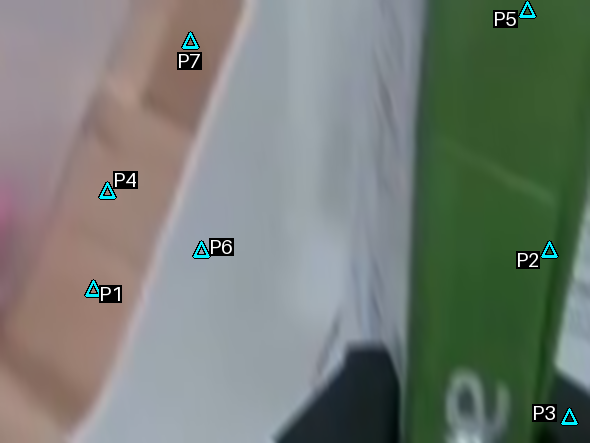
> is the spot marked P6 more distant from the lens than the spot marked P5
Yes.
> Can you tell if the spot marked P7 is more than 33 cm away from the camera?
No.
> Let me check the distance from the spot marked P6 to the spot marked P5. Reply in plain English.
The spot marked P6 and the spot marked P5 sit about 12.4 cm from each other.
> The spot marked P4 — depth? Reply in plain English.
The spot marked P4 appears at a camera distance of 24.4 cm.
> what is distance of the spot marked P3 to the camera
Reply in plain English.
The spot marked P3 has a depth from the camera of 8.2 cm.
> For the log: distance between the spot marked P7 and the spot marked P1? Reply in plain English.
From the spot marked P7 to the spot marked P1 it is 7.0 cm.
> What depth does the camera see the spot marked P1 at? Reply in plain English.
From the lens, the spot marked P1 is about 24.4 cm away.
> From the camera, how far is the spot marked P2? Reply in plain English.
Along the camera's viewing axis, the spot marked P2 is 6.8 cm out.
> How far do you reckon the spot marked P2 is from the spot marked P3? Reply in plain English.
distance from the spot marked P2 to the spot marked P3 is roughly 2.2 cm
